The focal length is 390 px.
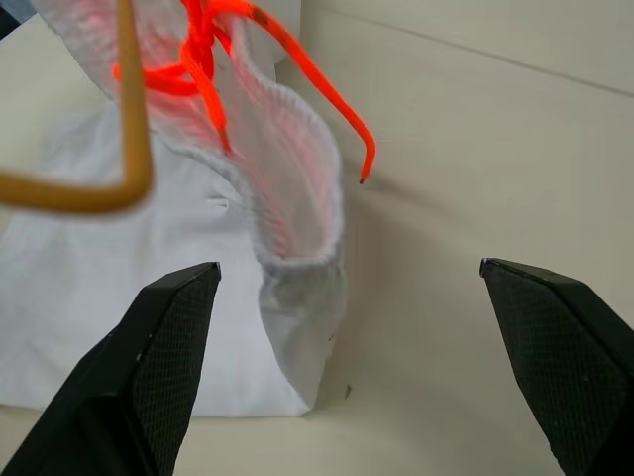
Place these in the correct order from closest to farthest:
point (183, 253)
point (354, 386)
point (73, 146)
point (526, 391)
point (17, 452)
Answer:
point (17, 452), point (526, 391), point (354, 386), point (183, 253), point (73, 146)

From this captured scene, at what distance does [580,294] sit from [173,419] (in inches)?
3.06

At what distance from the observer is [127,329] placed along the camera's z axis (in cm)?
6.5

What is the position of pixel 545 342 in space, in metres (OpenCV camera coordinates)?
(0.045, 0.020, 0.074)

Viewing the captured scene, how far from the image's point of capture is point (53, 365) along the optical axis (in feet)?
0.715

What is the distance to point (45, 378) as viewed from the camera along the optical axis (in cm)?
21.5

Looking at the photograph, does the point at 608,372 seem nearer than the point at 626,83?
Yes

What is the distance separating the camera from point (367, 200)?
20.7cm

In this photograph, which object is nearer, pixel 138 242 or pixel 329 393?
pixel 329 393

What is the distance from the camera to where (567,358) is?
68 mm

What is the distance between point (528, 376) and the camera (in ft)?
0.261

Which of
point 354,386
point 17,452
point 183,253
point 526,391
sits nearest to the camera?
point 17,452

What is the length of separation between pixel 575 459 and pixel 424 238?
0.127 meters

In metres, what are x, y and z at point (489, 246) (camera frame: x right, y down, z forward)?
(0.079, 0.004, 0.173)

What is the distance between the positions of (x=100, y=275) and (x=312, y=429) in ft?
0.537

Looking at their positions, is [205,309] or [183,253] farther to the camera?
[183,253]

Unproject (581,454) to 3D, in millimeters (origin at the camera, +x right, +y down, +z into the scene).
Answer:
(45, 36, 64)

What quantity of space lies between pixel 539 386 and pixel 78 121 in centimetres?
38.5

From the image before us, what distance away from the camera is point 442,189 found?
0.649 feet

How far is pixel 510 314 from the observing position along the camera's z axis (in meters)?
0.088

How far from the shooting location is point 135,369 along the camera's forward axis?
5.8 cm

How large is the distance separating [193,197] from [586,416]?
22.7 centimetres
